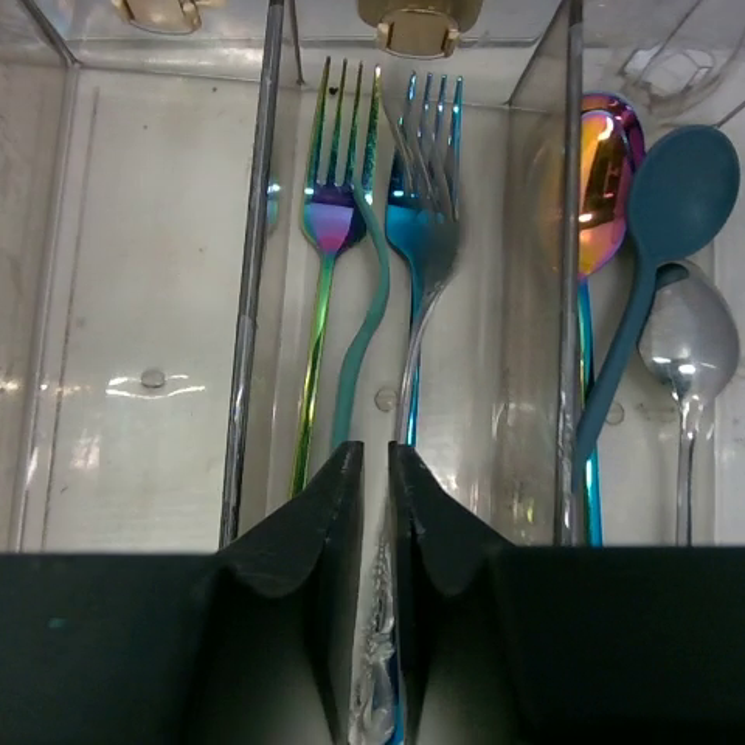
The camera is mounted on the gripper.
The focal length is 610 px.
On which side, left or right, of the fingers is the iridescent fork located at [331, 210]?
Left
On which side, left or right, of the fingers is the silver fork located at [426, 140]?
Right
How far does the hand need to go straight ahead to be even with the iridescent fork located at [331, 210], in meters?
0.094 m
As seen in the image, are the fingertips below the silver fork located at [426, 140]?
Yes
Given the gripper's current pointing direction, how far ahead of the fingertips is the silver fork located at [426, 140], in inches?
4.6 in
